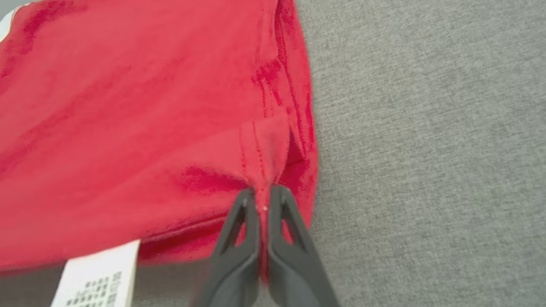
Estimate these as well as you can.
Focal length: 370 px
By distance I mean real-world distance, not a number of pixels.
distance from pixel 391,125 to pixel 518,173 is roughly 5.0 centimeters
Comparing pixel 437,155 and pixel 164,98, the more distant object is pixel 164,98.
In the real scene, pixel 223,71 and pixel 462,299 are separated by 15.8 centimeters, point to point.
